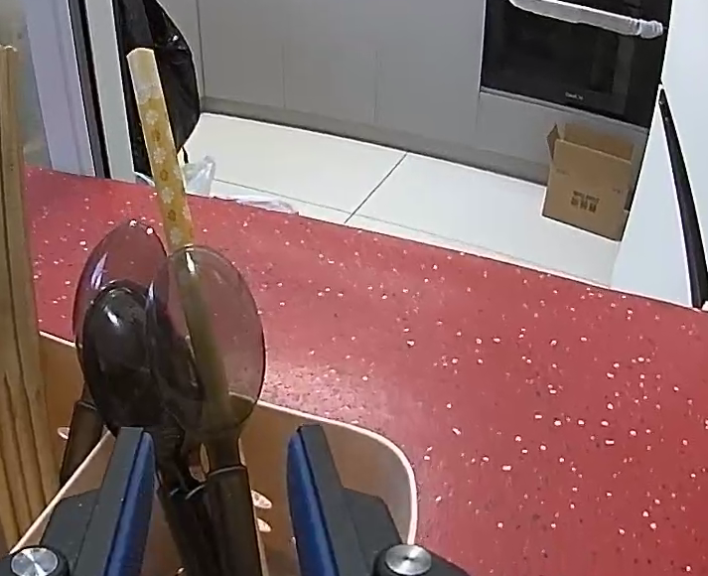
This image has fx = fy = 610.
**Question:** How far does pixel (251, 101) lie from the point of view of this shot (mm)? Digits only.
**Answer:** 2165

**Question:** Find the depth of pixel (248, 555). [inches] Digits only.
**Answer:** 6.5

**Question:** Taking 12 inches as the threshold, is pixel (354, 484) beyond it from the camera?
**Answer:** No

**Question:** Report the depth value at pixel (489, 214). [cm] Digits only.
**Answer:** 172.8

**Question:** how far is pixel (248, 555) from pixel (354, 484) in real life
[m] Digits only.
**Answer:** 0.038

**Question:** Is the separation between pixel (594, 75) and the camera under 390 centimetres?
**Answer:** Yes

